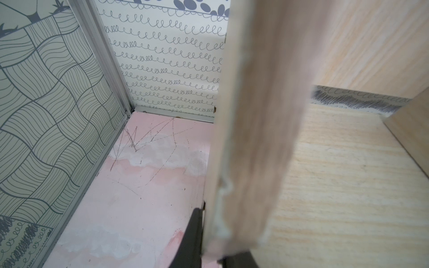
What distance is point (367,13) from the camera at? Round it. Approximately 11 centimetres.
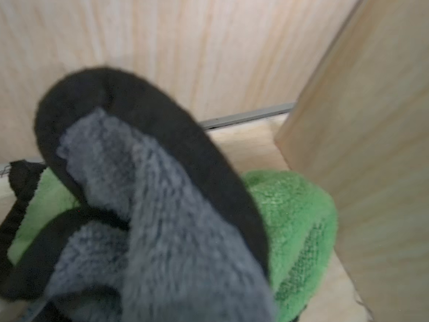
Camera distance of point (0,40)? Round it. It's roughly 6 centimetres from the lens.
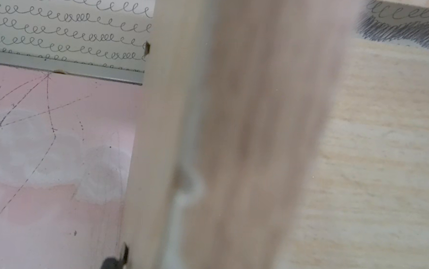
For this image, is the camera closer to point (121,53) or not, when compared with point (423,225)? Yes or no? no
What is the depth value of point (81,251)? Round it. Roughly 33 centimetres from the viewpoint.
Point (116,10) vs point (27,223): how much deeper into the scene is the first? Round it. Estimated 8 centimetres.
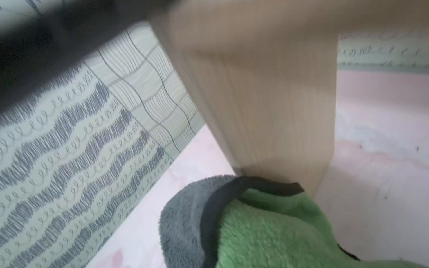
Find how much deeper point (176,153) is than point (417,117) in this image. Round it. Point (176,153) is farther by 24 centimetres.
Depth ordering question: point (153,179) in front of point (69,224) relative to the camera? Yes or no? no
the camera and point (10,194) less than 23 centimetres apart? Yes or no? no
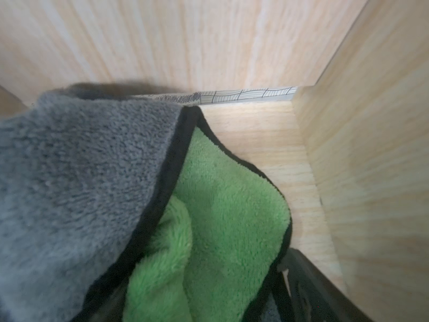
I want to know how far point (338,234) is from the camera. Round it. Point (338,234) sits about 12 centimetres away.
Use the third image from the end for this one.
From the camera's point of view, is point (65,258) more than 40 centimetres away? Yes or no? no
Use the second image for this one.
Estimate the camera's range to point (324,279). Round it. Close to 13 centimetres.
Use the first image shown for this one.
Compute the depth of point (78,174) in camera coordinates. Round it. It's roughly 37 centimetres from the lens.
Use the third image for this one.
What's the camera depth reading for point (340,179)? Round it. It's 14 centimetres away.
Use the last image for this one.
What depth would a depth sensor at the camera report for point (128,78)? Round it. I'd say 11 centimetres.
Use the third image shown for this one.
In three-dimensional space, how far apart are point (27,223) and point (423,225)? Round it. 33 centimetres or so.
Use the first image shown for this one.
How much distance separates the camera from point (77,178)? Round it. Somewhere near 37 centimetres.
